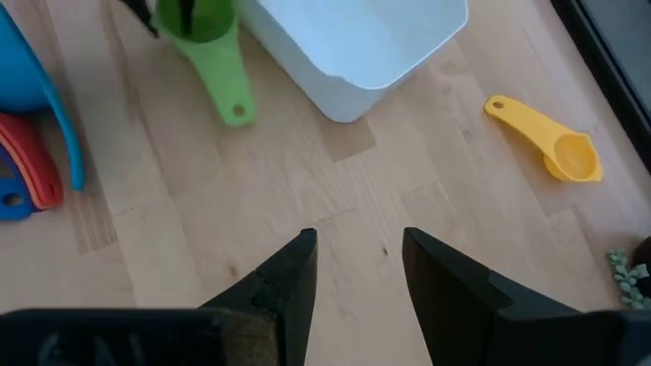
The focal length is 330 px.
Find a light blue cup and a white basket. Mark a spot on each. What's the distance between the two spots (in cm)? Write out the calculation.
Light blue cup: at (27, 92), depth ≈ 23.0 cm
White basket: at (349, 46), depth ≈ 33.1 cm
Offset in the image plane ≈ 24.5 cm
Depth offset = 33.1 − 23.0 = 10.1 cm
Straight-line distance = √(offset in the image plane² + depth offset²) = √(24.5² + 10.1²) = 26.5 cm
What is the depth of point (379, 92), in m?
0.255
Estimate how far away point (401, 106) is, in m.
0.330
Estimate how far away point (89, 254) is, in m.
0.246
